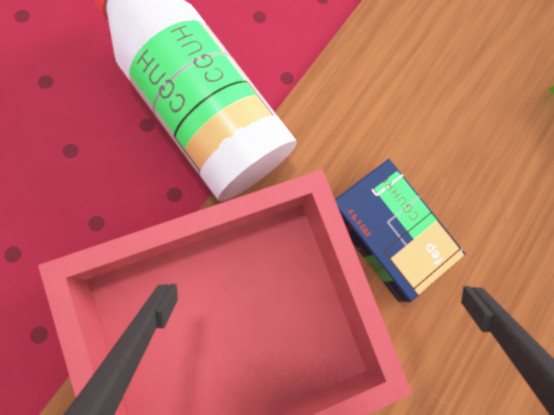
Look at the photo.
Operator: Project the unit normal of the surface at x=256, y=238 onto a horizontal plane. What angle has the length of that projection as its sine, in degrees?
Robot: 0
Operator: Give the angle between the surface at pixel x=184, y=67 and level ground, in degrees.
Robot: 9
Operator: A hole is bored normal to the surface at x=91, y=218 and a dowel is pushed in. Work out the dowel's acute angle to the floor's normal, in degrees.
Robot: 0
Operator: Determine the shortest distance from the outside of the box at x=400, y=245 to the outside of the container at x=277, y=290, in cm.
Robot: 0.5
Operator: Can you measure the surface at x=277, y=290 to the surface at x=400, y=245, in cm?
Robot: 6.7
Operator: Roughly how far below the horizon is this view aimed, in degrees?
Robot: 77
